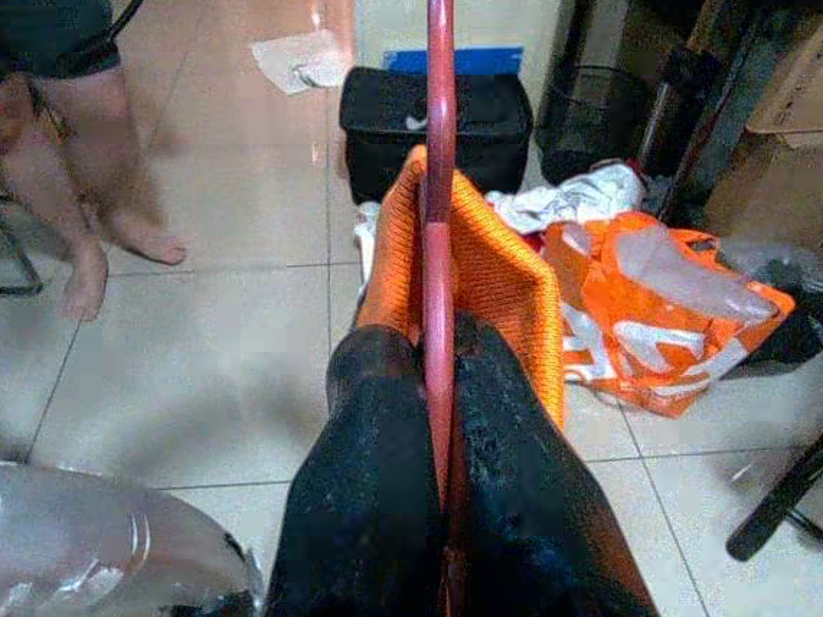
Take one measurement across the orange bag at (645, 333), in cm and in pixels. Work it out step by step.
Real size ≈ 30.3 cm
Edge pixels: (621, 397), (684, 231)
Size in the image = √((684 - 621)² + (397 - 231)²) = 178 px
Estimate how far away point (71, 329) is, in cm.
132.7
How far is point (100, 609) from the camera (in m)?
0.399
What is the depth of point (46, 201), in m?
1.239
